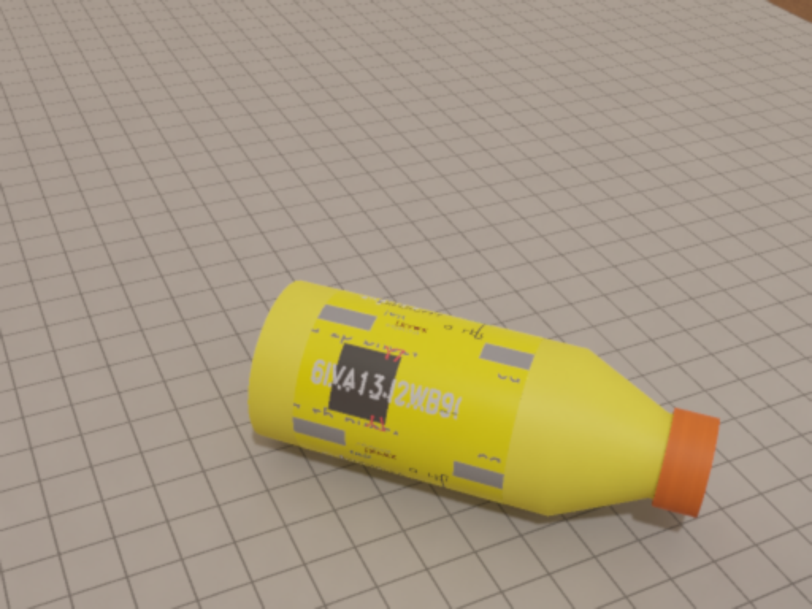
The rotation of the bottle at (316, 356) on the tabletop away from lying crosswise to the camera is 19°.
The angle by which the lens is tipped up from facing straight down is 54°.
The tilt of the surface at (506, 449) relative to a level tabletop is 69°.
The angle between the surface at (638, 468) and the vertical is 20°.
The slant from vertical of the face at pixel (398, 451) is 3°.
